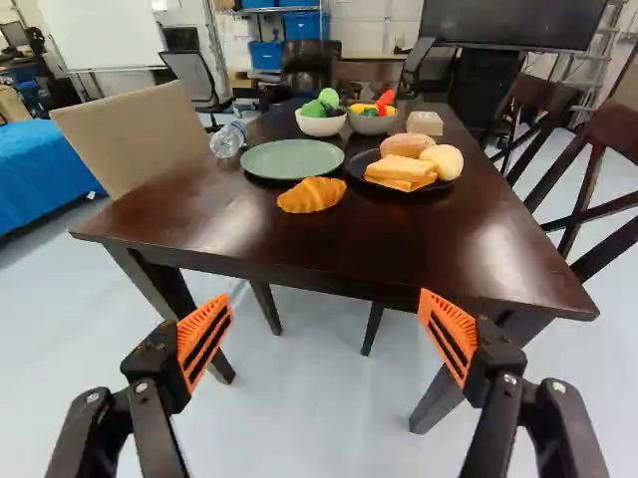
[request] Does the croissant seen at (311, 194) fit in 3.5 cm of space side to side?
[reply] No
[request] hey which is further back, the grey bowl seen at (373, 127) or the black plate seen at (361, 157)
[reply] grey bowl
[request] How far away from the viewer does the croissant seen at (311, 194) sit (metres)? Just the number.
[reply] 0.421
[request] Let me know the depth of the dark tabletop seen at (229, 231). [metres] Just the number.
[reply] 0.392
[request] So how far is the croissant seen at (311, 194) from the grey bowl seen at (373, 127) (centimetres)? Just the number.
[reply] 45.2
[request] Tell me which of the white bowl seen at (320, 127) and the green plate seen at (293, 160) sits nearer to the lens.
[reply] green plate
